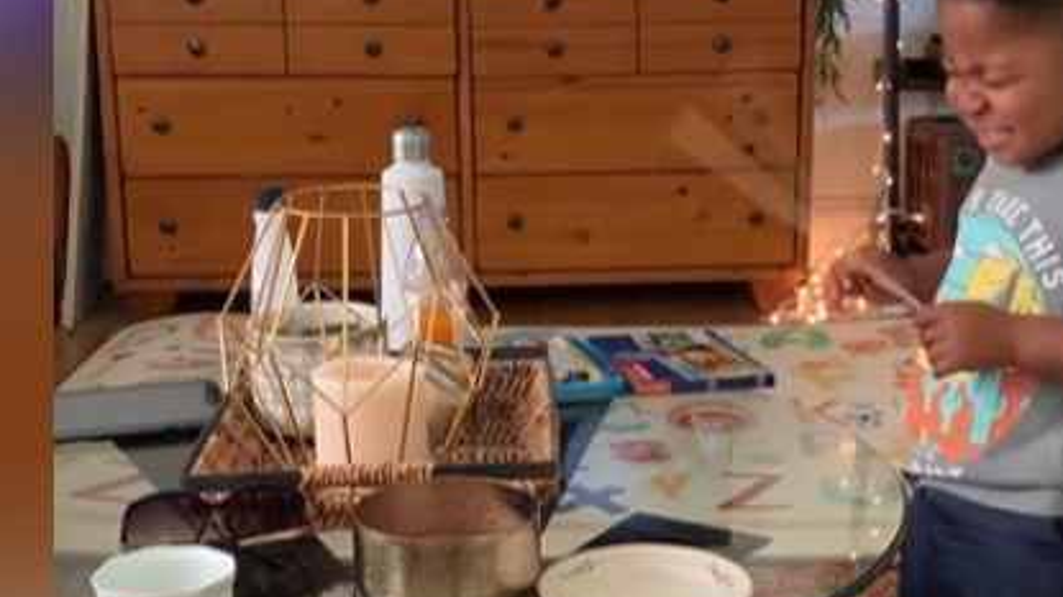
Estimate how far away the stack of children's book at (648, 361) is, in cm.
143.1
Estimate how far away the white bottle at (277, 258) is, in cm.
126.8
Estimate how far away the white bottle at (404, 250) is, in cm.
131.9
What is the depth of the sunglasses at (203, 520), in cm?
101.1
